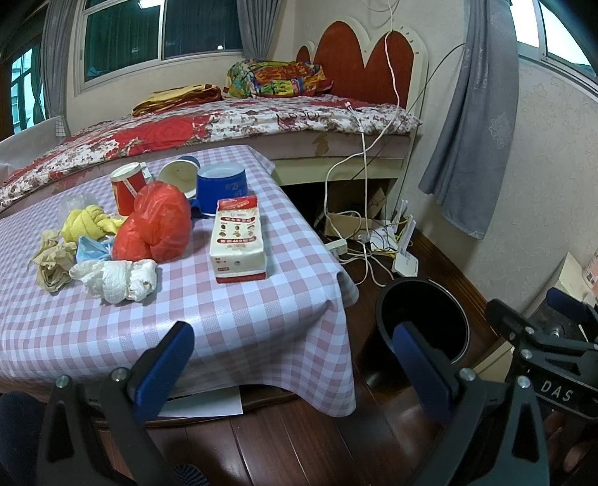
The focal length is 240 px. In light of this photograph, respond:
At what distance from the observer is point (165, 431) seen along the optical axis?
1.217ft

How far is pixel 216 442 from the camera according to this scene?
0.383m

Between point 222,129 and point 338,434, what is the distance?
0.859 meters

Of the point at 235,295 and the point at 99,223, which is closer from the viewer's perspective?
the point at 235,295

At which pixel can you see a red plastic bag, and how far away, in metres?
(159, 224), 0.207 metres

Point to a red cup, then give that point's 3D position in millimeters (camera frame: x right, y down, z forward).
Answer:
(126, 187), at (-248, -84, 269)

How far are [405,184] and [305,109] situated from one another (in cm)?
59.9

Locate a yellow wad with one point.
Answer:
(87, 223)

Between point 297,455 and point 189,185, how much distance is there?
612 millimetres

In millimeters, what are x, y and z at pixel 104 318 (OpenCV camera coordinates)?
(-197, 74, 170)

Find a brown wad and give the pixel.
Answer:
[52,261]

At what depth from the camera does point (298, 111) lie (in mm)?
685

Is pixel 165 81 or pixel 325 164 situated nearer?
pixel 325 164

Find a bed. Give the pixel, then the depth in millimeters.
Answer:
[260, 123], 625 millimeters

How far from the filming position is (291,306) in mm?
213

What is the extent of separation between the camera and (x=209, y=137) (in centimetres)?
58.3

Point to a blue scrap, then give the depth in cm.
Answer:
(93, 249), 20.4 cm

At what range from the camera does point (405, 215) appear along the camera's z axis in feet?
3.511

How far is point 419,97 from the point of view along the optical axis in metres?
0.763

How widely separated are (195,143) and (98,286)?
20.84 inches

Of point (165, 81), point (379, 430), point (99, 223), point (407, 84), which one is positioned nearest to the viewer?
point (99, 223)

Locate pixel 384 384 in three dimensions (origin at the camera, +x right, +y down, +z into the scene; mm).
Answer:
(233, 376, 525)

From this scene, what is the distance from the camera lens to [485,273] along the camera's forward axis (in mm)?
680
